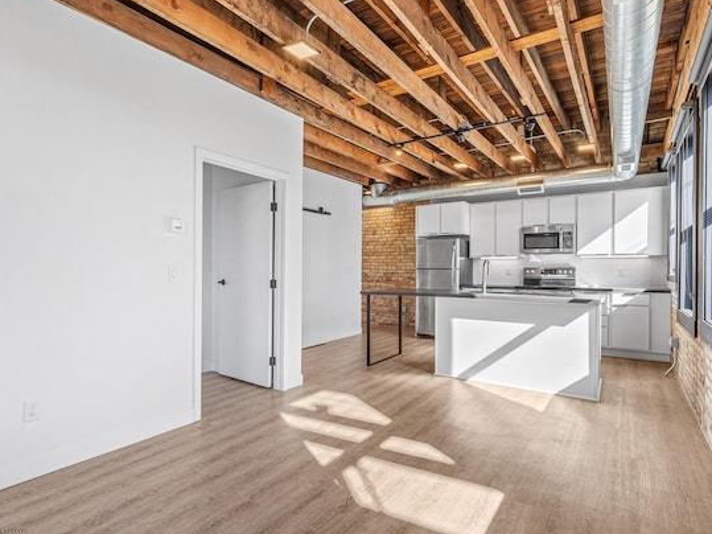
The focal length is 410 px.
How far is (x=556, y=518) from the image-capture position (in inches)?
76.3

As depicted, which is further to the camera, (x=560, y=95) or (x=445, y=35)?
(x=560, y=95)

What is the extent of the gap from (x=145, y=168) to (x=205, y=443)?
199 cm

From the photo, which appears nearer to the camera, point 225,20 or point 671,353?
point 225,20

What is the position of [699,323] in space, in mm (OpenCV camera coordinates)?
(2583, 423, 2944)

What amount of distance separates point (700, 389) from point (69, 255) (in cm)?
453

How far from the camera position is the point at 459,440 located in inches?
112

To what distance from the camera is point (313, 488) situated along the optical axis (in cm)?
227

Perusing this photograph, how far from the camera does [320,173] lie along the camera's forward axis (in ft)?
21.4

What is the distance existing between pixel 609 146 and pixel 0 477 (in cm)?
724

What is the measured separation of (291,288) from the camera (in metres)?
4.17

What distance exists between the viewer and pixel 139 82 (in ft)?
9.65

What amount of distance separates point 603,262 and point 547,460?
4535mm

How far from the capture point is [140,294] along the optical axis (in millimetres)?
2962

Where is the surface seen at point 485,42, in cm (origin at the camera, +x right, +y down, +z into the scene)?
(108, -186, 335)

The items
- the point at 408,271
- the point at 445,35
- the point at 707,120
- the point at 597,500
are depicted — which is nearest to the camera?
the point at 597,500

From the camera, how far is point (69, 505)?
2.16m

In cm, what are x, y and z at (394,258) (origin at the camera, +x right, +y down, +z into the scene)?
(81, -18, 848)

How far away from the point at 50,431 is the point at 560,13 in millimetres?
4002

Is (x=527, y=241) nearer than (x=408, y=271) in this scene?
Yes

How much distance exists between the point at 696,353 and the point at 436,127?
3698 mm

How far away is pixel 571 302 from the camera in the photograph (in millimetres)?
3632

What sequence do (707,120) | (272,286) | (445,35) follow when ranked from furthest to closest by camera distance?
(272,286)
(445,35)
(707,120)
